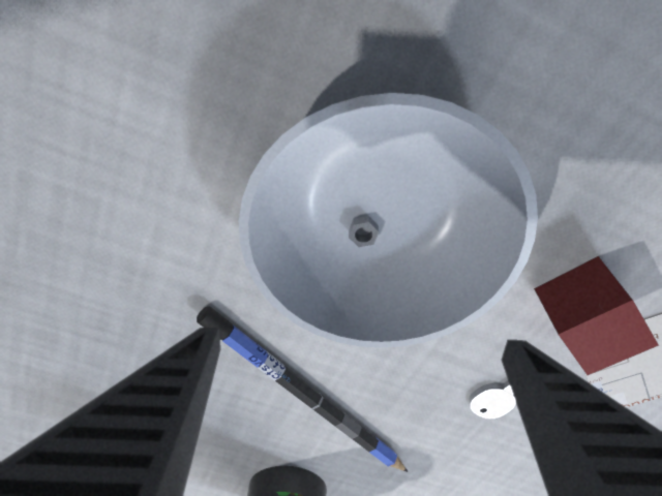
Checking the key at x=492, y=400 against the nut at x=365, y=238, the one with less depth is the nut.
Checking the pencil at x=297, y=386 against the cube at x=595, y=316, the one with less depth is the cube.
Checking the bowl at x=419, y=205 against the surface at x=660, y=350, the one with less depth is the bowl at x=419, y=205.
Checking the surface at x=258, y=230 against the surface at x=290, y=140, the one with less depth is the surface at x=290, y=140.
Checking the surface at x=178, y=311 against the surface at x=152, y=148, the one with less depth is the surface at x=152, y=148.
The distance from the camera to the surface at x=81, y=119 comes out to 6.3 inches.
The depth at the surface at x=297, y=291 is 6.7 inches.
